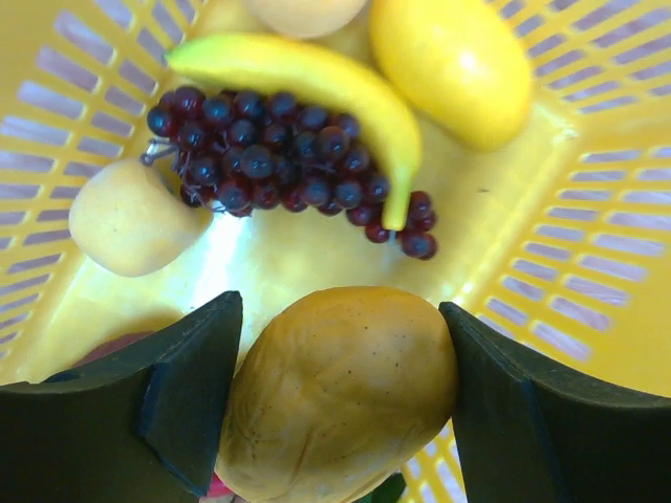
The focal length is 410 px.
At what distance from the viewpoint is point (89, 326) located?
273 millimetres

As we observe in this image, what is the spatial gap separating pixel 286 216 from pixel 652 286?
0.21 m

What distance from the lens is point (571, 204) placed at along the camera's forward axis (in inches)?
10.51

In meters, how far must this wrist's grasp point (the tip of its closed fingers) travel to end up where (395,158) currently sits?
0.12

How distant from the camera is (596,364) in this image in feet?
0.66

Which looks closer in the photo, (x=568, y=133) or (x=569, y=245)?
(x=569, y=245)

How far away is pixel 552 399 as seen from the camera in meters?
0.07

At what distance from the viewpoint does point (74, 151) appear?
20.3cm

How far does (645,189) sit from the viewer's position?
0.737 feet

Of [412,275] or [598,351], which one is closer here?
[598,351]

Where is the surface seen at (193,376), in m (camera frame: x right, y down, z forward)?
(-0.037, 0.030, 0.100)

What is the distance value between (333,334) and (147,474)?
5.3 centimetres

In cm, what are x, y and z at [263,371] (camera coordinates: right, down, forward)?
(-2.2, 3.3, 11.5)

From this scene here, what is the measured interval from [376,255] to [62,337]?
22.1cm

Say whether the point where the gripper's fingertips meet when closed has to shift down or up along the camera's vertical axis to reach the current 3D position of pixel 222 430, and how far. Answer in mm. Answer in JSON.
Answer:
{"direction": "down", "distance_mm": 36}

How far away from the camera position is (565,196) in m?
0.28

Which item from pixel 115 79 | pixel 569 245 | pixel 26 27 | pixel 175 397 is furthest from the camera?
pixel 569 245

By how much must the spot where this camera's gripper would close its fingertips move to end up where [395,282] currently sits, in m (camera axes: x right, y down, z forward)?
(0.039, 0.001, 0.143)

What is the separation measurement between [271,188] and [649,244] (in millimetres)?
198

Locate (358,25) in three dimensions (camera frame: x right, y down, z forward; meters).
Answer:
(0.010, -0.138, 0.244)

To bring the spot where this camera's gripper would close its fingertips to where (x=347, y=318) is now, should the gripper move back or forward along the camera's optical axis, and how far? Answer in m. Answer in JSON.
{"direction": "back", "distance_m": 0.034}

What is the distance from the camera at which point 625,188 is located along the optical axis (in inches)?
9.29

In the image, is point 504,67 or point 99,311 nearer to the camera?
point 504,67

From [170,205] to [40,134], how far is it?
0.07 metres

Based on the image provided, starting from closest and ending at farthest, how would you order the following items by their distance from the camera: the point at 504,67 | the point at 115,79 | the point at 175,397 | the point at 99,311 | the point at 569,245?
the point at 175,397 < the point at 115,79 < the point at 504,67 < the point at 569,245 < the point at 99,311

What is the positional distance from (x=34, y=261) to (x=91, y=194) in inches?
2.31

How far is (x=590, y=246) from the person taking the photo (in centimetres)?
23.7
